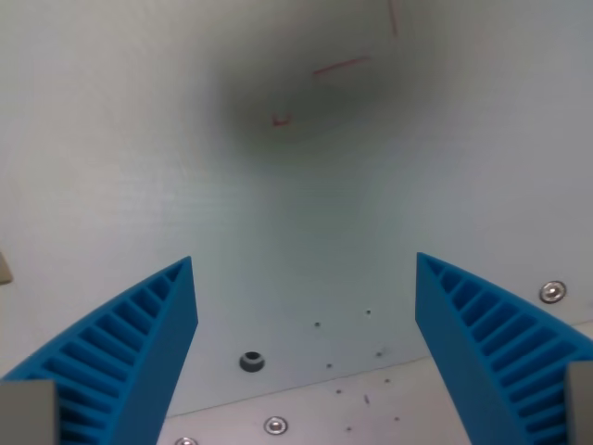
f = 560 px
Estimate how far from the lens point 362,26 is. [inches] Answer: 12.2 inches
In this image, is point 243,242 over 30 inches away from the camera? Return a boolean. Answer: false
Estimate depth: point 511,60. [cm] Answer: 32.1 centimeters
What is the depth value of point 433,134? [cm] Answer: 33.8 centimeters
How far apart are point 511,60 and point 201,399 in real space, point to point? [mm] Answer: 307 millimeters
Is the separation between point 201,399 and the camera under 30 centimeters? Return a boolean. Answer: false
